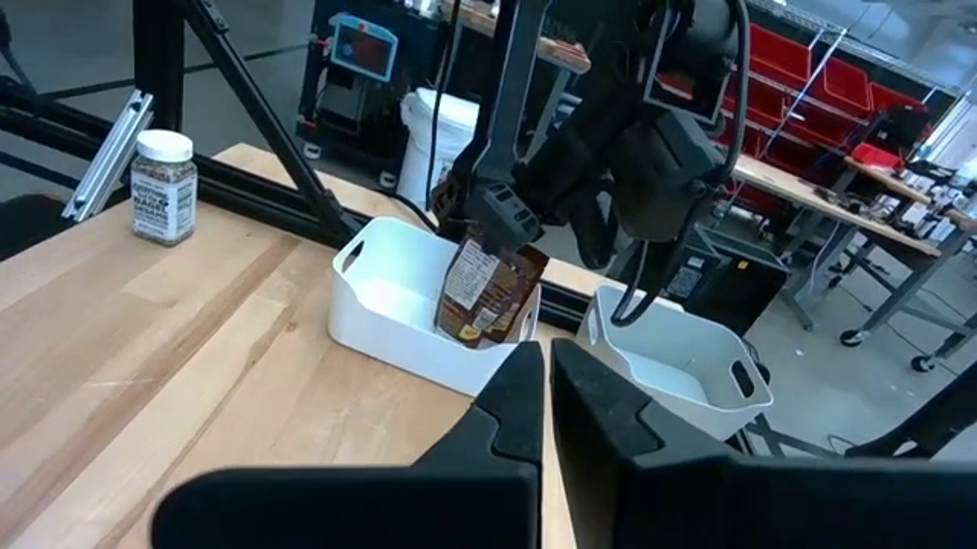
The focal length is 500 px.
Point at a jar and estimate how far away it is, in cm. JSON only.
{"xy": [164, 168], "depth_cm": 45.6}
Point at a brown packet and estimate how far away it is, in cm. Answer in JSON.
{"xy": [486, 284], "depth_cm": 44.8}
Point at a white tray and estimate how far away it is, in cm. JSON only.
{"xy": [391, 261], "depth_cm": 56.8}
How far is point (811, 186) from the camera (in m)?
3.341
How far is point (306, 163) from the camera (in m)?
0.559
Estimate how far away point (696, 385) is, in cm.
62.5
